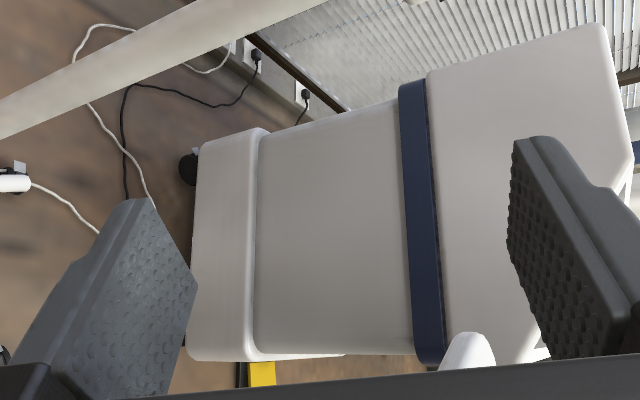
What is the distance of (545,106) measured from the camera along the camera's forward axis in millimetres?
701

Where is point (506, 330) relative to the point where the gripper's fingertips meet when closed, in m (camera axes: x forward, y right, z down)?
(0.522, 0.258, 0.177)

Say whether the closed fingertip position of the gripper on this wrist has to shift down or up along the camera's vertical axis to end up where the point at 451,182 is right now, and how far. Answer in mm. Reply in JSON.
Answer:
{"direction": "up", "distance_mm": 35}

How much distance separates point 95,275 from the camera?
105 millimetres

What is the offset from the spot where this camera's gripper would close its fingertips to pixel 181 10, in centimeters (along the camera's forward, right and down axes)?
(15.5, -8.9, -12.3)

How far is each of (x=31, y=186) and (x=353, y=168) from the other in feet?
1.939

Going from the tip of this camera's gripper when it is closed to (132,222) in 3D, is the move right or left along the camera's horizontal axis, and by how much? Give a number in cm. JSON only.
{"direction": "left", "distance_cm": 5.2}

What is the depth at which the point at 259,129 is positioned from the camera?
1.031 metres

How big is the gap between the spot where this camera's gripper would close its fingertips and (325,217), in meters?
0.744

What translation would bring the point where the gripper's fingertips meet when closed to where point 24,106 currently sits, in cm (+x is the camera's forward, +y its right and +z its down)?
(24.1, -24.1, -8.1)

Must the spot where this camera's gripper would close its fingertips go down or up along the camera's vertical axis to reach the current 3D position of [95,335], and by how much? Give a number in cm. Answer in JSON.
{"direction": "down", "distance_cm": 2.2}

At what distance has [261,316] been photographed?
89.5 cm

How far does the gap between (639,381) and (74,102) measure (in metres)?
0.387

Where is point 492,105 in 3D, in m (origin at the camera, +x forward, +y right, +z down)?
(0.744, 0.276, -0.151)

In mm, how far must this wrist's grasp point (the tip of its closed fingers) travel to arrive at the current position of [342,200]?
734

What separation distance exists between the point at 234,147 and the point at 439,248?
511mm

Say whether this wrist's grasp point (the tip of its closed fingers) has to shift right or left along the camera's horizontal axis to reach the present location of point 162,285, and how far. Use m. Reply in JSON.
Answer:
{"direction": "left", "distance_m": 0.046}

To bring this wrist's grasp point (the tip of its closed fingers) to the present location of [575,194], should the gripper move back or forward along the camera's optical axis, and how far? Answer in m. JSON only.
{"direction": "back", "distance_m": 0.038}

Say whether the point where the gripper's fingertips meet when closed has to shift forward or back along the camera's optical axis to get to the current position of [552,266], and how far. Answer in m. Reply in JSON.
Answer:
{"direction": "back", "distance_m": 0.034}

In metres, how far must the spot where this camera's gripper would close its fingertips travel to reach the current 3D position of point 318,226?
0.748
